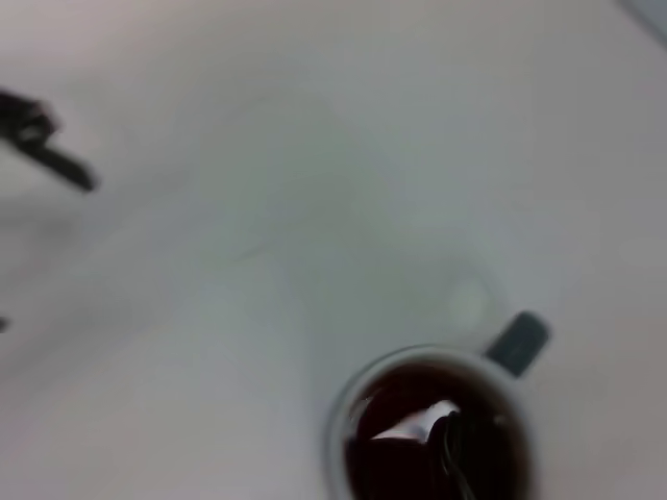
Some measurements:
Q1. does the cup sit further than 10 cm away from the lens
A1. yes

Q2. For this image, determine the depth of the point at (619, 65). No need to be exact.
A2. about 37 cm

